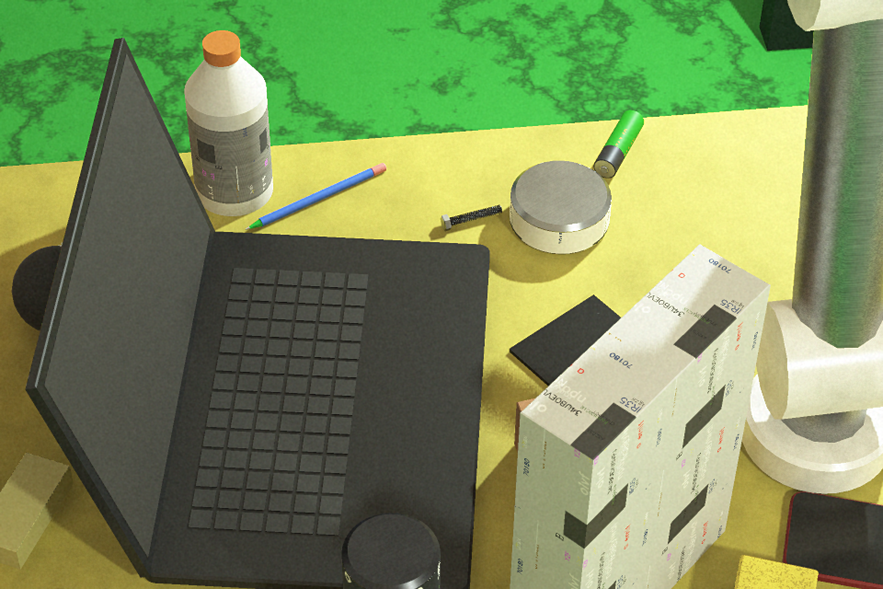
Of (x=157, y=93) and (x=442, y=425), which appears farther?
(x=157, y=93)

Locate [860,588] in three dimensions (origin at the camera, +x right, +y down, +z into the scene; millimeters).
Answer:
(305, 214, 1505)

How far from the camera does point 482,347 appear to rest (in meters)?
1.647

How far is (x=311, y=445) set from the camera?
1.576 metres

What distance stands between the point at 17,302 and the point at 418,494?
35.9cm

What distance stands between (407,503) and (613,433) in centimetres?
32.0

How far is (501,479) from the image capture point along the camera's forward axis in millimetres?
1572

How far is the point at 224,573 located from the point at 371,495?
126 millimetres

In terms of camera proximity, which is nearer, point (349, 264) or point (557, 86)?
point (349, 264)

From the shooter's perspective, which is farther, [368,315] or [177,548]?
[368,315]

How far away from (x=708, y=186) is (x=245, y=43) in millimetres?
1251

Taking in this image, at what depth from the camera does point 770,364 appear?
1.528 metres

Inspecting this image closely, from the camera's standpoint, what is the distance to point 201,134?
1.697m

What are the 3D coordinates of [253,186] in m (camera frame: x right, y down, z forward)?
(-0.159, -0.091, 1.742)

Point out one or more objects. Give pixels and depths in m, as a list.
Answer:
- bottle (228, 130): 1.686 m
- can (560, 207): 1.721 m

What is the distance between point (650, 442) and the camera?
1.309 m

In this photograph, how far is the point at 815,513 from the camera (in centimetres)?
154.2

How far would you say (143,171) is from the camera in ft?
5.196
